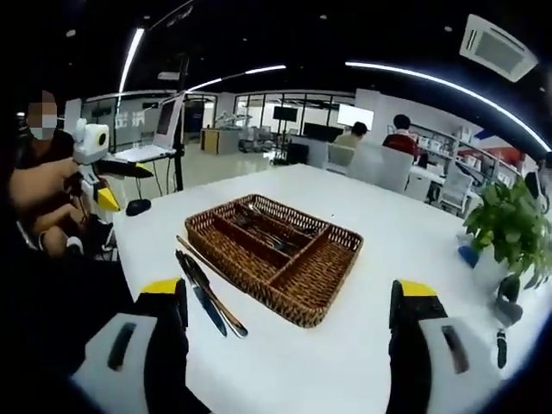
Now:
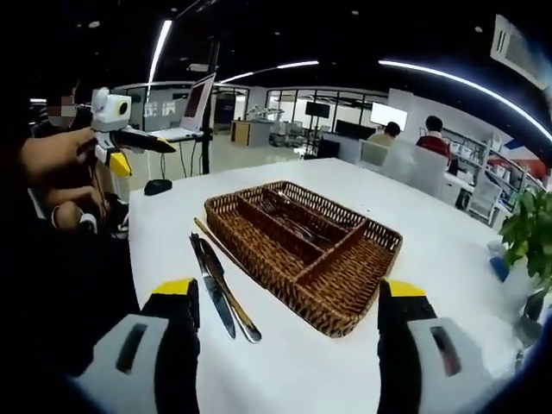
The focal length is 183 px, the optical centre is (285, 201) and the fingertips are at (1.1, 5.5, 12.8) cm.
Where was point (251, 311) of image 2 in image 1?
[236, 313]
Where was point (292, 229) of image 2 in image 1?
[263, 240]
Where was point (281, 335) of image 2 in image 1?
[262, 330]
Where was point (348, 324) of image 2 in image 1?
[315, 316]
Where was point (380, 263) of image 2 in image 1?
[344, 262]
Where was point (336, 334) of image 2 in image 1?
[308, 325]
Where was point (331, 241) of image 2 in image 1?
[298, 246]
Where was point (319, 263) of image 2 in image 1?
[288, 267]
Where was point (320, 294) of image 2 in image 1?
[291, 293]
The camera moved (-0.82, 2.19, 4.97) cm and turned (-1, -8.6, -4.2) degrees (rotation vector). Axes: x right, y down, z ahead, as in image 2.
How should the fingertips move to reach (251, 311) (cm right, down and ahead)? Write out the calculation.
Match in image 1: (236, 313)
Lens distortion: too large to triangulate
Depth by eye ≈ 20.6 cm
Right of the camera ≈ -4.5 cm
Down from the camera ≈ 14.7 cm
Offset = (right, down, depth) - fingertips = (-4.5, 14.7, 20.6) - (1.1, 5.5, 12.8) = (-5.6, 9.2, 7.8) cm
Between the fingers? no
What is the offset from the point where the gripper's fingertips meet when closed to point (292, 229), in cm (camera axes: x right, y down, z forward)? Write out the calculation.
Match in image 1: (263, 240)
Lens distortion: small
Corrected for the turn = (263, 240) rotated by (1, 8.6, 4.2) degrees = (288, 236)
Parallax in y = 236 - 229 = 7 px, too small to triangulate
Depth by eye ≈ 37.7 cm
Right of the camera ≈ 1.5 cm
Down from the camera ≈ 6.0 cm
Offset = (right, down, depth) - fingertips = (1.5, 6.0, 37.7) - (1.1, 5.5, 12.8) = (0.4, 0.5, 24.9) cm
Between the fingers? no
